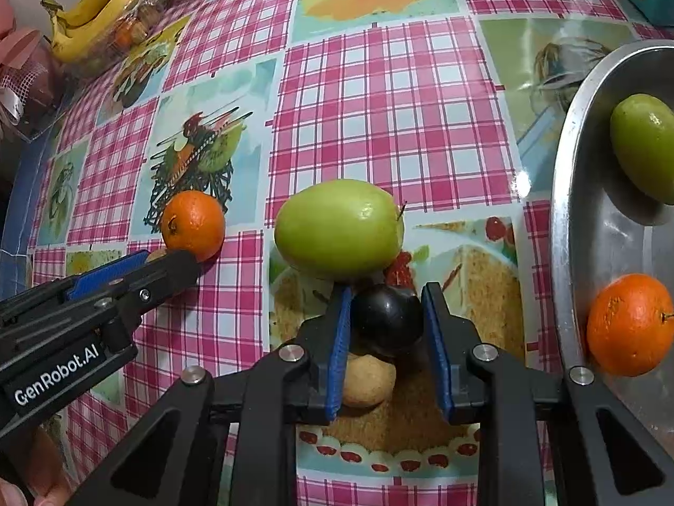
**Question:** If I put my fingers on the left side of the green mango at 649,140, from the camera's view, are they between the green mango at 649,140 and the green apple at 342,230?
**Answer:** Yes

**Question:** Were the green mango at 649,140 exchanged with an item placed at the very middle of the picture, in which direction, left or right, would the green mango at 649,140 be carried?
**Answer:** Left

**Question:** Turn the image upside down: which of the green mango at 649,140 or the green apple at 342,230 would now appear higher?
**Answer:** The green apple

